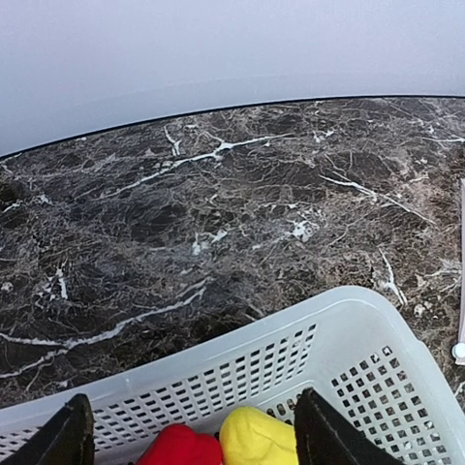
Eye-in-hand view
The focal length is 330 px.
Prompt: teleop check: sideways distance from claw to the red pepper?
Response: 0.4 inches left, more or less.

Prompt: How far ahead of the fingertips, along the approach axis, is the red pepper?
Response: Around 2.1 inches forward.

